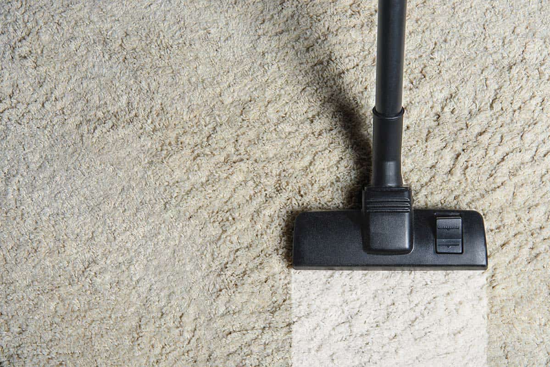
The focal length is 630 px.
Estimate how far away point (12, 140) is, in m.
1.00
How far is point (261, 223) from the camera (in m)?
0.96
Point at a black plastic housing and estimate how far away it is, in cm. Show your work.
Pixel: (350, 250)
Edge pixels: (294, 242), (486, 243)
Size in pixels = √((486 − 294)² + (243 − 242)²) = 192 px
Physical size ≈ 27.0 cm
Depth = focal length × physical size / size in pixels = 630 × 27.0 / 192 = 88.6 cm
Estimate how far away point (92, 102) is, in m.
1.00
